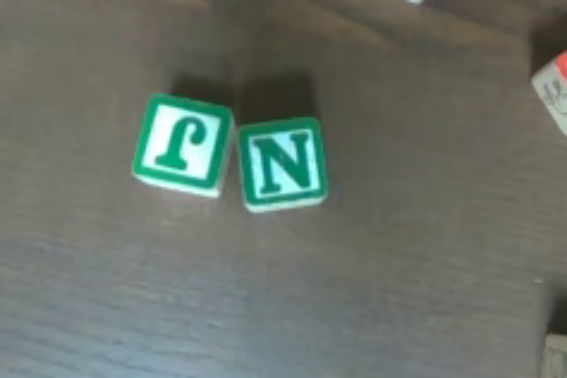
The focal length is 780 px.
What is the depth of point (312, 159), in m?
0.28
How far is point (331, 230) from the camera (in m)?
0.30
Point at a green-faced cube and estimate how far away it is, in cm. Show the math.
Position in the image: (185, 130)
Edges: (175, 190), (193, 100)
Size in pixels = sqrt((193 - 175)^2 + (190 - 100)^2) = 92 px
Physical size ≈ 3.2 cm
Depth = focal length * physical size / size in pixels = 780 * 3.2 / 92 = 27.1 cm
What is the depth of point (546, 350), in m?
0.29
